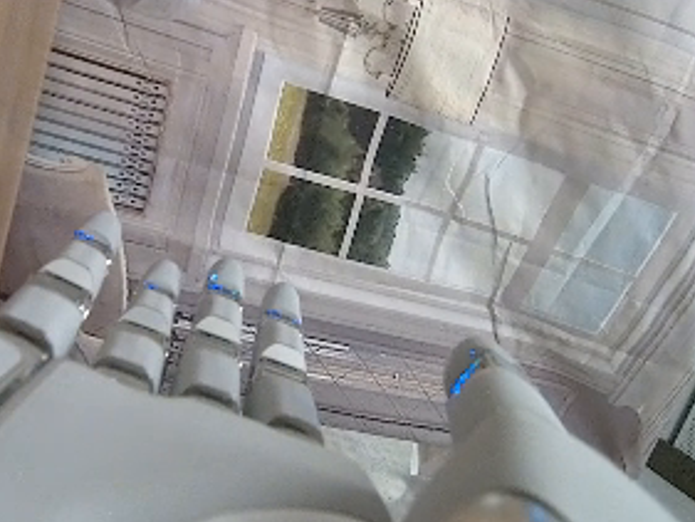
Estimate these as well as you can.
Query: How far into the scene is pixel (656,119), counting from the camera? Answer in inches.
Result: 27.9 in.
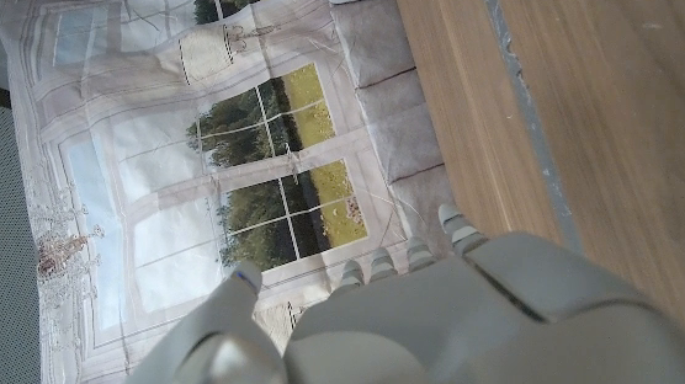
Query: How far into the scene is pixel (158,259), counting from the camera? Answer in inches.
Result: 18.9 in.
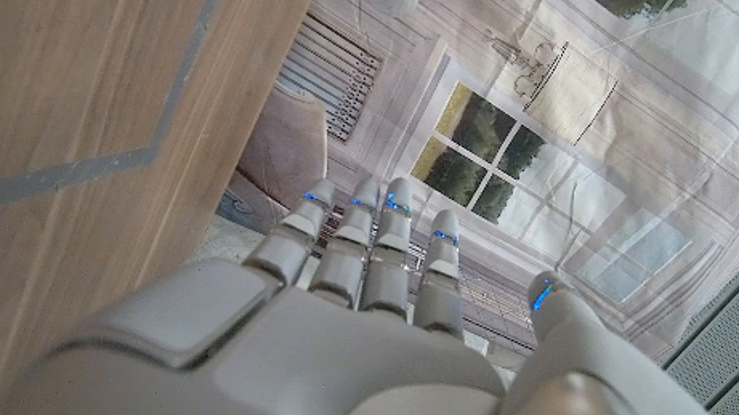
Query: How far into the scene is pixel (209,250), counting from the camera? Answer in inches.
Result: 26.1 in.
